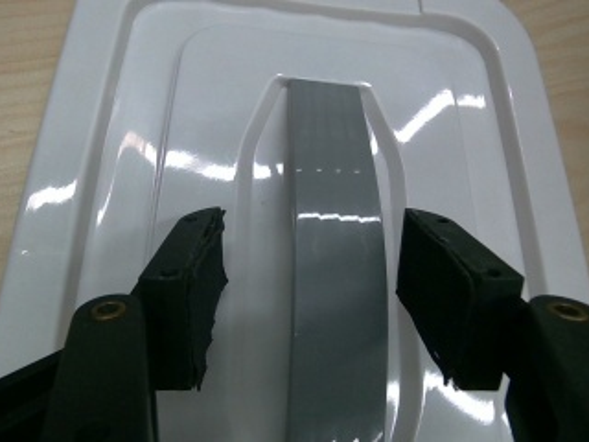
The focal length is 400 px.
How far off is the spot at column 289, row 358 from whoever took this picture (mm)?

about 89 mm

Please report the distance between the lens and the spot at column 273, row 48. Answer in mm.

about 152 mm

Distance of the spot at column 273, row 48 relative to the spot at column 389, row 131 (mm)?

about 54 mm

From this vantage point, how far off is the spot at column 389, row 131 (mm)?

about 150 mm

